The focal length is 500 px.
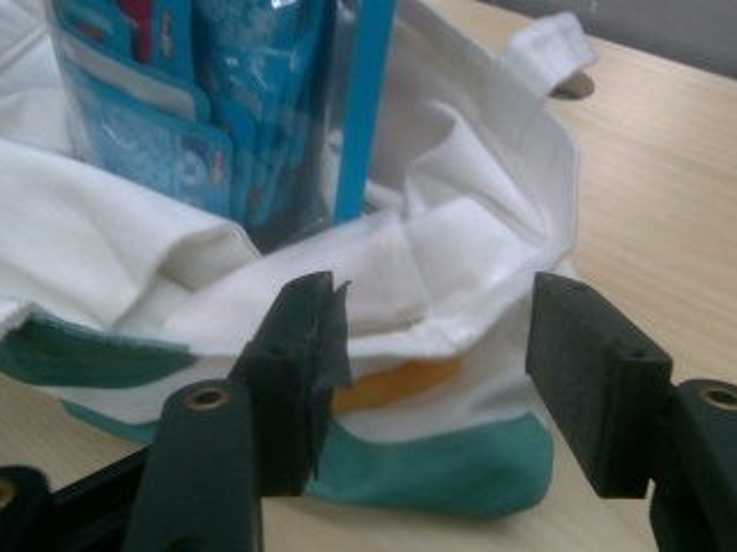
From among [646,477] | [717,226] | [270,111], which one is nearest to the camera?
[646,477]

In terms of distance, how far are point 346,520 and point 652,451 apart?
0.138 meters

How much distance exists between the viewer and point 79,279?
7.27 inches

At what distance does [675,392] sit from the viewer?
0.222ft

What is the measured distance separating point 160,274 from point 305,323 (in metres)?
0.126

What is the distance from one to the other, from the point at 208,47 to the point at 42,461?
0.169m

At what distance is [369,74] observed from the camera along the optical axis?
0.164 meters

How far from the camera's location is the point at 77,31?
17.1cm

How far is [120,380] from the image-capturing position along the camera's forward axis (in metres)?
0.158

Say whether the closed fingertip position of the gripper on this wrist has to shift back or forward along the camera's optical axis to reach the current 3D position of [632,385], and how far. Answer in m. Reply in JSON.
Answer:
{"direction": "back", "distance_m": 0.042}

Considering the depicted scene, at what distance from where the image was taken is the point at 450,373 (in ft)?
0.572

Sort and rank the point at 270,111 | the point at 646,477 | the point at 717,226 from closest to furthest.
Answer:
the point at 646,477 < the point at 270,111 < the point at 717,226

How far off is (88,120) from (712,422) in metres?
0.213

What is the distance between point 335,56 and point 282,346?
12.6 centimetres

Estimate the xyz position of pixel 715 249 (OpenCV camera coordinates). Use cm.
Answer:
(18.3, -1.4, 25.6)

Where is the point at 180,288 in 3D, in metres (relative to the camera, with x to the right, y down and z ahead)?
(-0.071, 0.005, 0.191)

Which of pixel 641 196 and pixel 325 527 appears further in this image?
pixel 641 196

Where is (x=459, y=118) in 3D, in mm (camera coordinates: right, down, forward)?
(37, -64, 202)

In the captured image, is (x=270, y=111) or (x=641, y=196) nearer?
(x=270, y=111)

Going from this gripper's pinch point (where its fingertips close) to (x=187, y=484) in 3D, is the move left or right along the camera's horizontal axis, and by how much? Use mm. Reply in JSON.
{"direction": "left", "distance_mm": 32}

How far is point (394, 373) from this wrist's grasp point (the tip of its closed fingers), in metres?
0.064

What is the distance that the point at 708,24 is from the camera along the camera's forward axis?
5.405 feet

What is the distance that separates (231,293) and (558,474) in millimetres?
141

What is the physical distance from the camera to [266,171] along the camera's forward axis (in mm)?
186

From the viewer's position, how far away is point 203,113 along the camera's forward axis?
0.175m

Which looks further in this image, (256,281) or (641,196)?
(641,196)

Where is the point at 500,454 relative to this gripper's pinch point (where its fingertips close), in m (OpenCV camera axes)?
(0.031, 0.052, 0.051)
